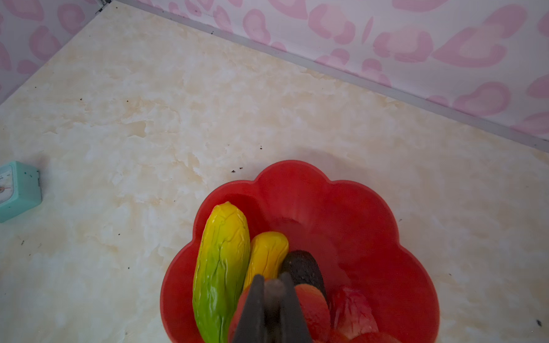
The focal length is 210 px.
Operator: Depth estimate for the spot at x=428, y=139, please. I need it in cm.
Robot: approx. 30.5 centimetres
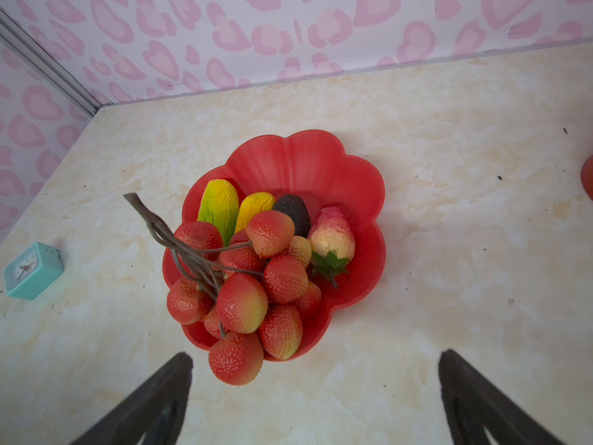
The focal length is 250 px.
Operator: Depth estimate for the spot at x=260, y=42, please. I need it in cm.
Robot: approx. 45.8 centimetres
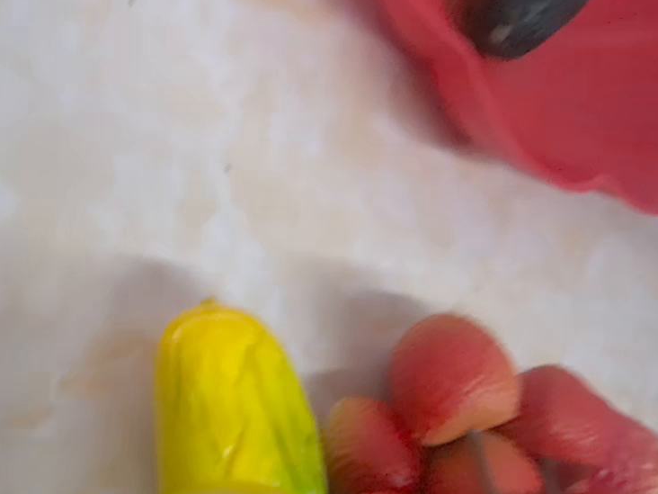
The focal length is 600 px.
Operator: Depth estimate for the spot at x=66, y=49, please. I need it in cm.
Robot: approx. 19.6 centimetres
